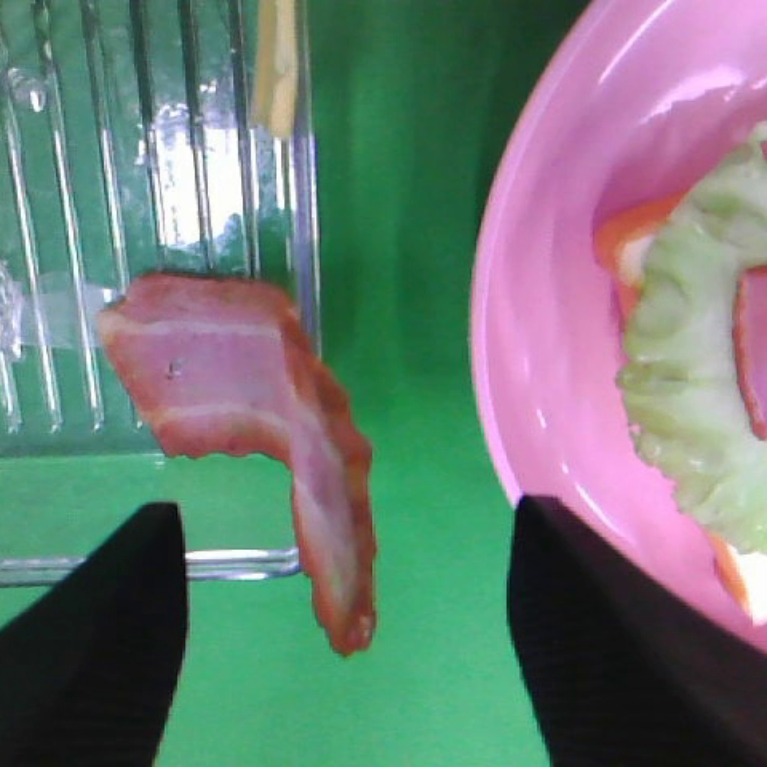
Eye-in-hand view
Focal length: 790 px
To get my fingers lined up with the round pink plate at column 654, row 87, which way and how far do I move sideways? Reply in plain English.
Centering the tool tip on the round pink plate at column 654, row 87 calls for a sideways translation of 7.1 cm to the right.
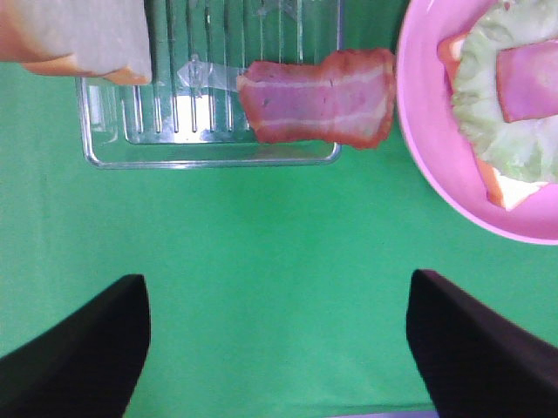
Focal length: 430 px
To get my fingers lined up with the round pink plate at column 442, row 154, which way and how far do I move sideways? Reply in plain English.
Centering the tool tip on the round pink plate at column 442, row 154 calls for a sideways translation of 10.4 cm to the right.
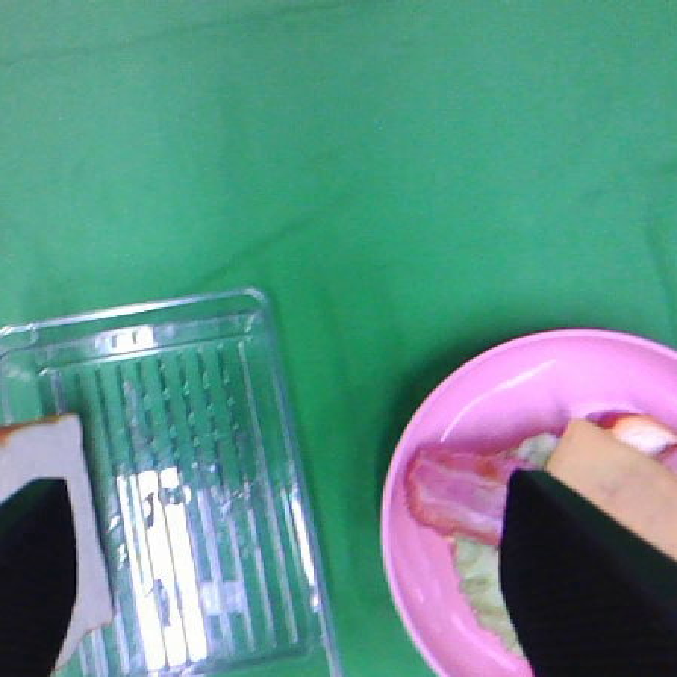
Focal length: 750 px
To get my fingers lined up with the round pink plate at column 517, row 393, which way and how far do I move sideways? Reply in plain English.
Centering the tool tip on the round pink plate at column 517, row 393 calls for a sideways translation of 12.8 cm to the right.
